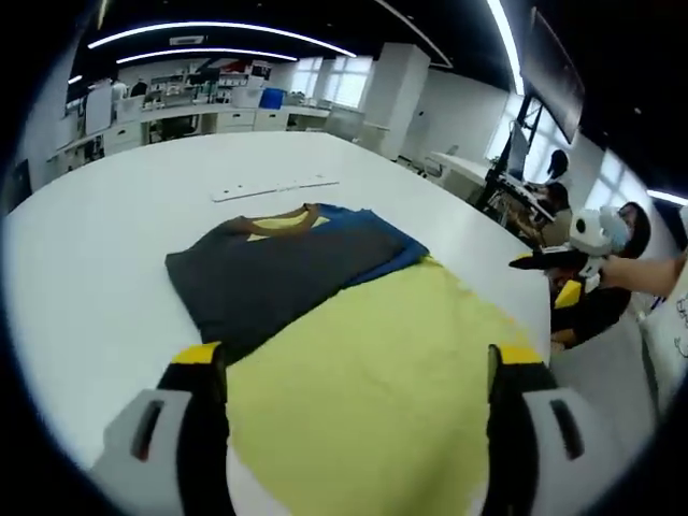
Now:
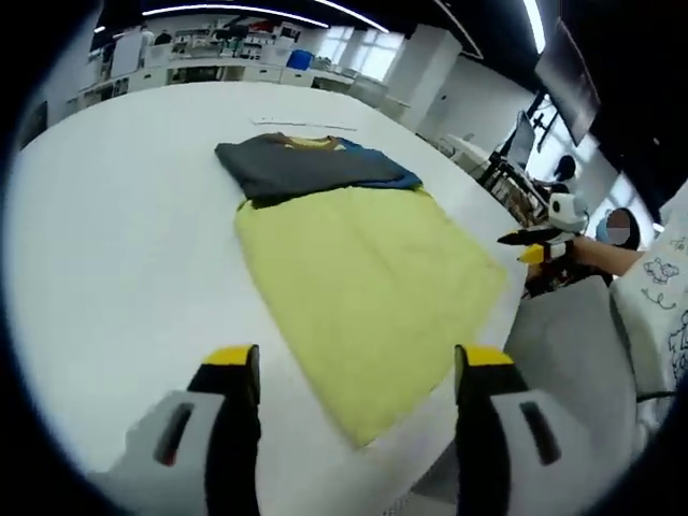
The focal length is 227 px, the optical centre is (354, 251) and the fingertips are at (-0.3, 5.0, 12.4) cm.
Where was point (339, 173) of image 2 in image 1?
[324, 273]
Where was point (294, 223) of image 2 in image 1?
[275, 374]
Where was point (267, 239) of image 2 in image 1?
[245, 409]
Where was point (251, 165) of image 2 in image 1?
[210, 291]
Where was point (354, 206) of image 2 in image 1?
[349, 319]
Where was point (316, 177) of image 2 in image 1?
[297, 293]
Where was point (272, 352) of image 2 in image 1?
out of view
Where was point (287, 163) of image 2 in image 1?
[257, 275]
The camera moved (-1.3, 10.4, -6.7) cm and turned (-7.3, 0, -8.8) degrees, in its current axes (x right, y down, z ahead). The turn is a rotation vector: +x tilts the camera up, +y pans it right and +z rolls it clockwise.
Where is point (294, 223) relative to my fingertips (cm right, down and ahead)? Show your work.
Match in image 1: (275, 374)
Lens distortion: too large to triangulate
Estimated depth ≈ 23.3 cm
Right of the camera ≈ -6.4 cm
Down from the camera ≈ -3.0 cm
Offset = (right, down, depth) - fingertips = (-6.4, -3.0, 23.3) - (-0.3, 5.0, 12.4) = (-6.1, -8.0, 10.9) cm
Between the fingers? no
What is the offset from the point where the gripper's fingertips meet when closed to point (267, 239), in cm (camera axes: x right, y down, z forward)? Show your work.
Match in image 1: (245, 409)
Lens distortion: too large to triangulate
Estimated depth ≈ 20.5 cm
Right of the camera ≈ -8.3 cm
Down from the camera ≈ -1.2 cm
Offset = (right, down, depth) - fingertips = (-8.3, -1.2, 20.5) - (-0.3, 5.0, 12.4) = (-8.0, -6.2, 8.1) cm
Between the fingers? no
